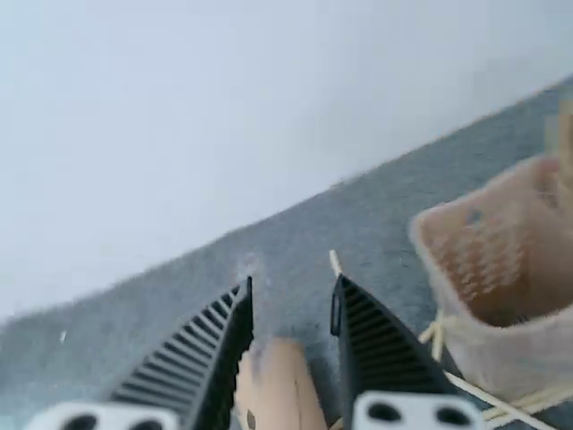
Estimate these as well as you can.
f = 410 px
Depth estimate for the spot at (420, 356), please. Use inches. Digits only. Answer: 3.6
From the camera, how far is the spot at (184, 173)? Use inches. Digits only. Answer: 18.2
More than 1.4 inches between the camera and the spot at (150, 379)? Answer: yes
What's the camera depth reading for the spot at (513, 407)? Use inches. Digits only. Answer: 11.0
What's the camera's distance to the spot at (183, 393)? Use inches. Digits only. Answer: 3.2
How far does the spot at (379, 342) lie from the point of view of this shot? Use inches. Digits only. Answer: 3.8
